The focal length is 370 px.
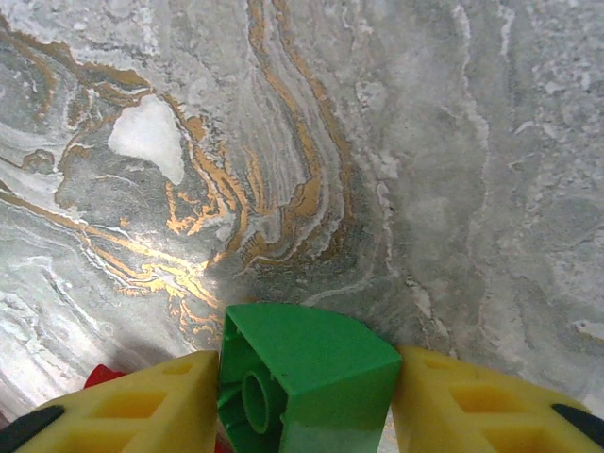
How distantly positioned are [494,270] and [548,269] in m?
0.011

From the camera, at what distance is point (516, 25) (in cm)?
7.1

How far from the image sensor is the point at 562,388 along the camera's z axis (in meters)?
0.088

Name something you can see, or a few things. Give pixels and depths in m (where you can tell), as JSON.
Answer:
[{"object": "green lego", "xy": [311, 363], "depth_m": 0.074}, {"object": "red lego", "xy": [101, 376]}]

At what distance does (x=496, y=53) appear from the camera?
0.073 m

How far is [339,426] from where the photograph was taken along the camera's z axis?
7.6cm

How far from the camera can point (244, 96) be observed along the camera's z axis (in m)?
0.084

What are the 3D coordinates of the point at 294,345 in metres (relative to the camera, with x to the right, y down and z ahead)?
(-0.002, 0.025, 0.078)

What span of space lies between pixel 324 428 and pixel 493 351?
0.045 m

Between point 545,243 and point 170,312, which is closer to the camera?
point 545,243

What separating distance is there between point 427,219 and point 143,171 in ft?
0.230

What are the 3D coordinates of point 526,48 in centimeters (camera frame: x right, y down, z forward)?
(4.4, -3.5, 7.2)

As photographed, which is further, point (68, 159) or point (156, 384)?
point (68, 159)

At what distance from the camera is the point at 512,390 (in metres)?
0.068

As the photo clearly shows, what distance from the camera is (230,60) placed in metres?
0.082

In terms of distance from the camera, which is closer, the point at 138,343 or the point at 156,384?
the point at 156,384

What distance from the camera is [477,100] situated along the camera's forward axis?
0.247ft

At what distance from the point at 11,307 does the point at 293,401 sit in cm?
9.9
